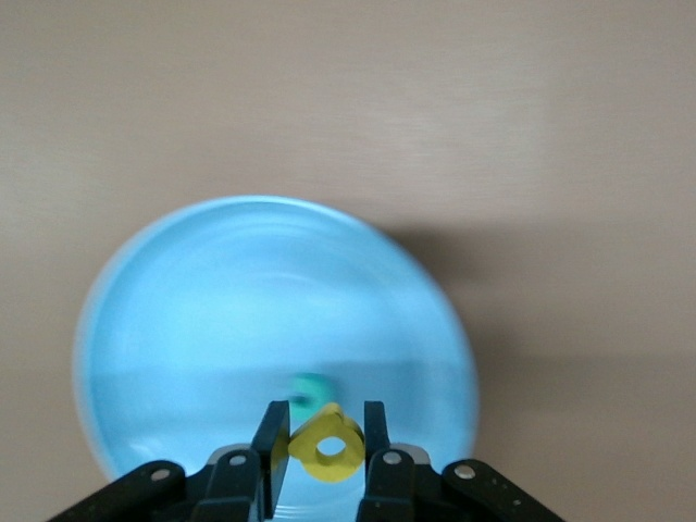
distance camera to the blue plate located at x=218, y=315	0.226 metres.
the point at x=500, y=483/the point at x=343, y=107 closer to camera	The point at x=500, y=483.
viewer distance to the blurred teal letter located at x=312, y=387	0.220 metres.
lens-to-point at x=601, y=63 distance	0.189 metres.
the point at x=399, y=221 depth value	0.211 metres.
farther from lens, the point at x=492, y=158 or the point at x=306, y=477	The point at x=306, y=477.
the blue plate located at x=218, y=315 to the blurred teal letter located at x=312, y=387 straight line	0.063 metres.
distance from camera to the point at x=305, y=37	0.203 metres.
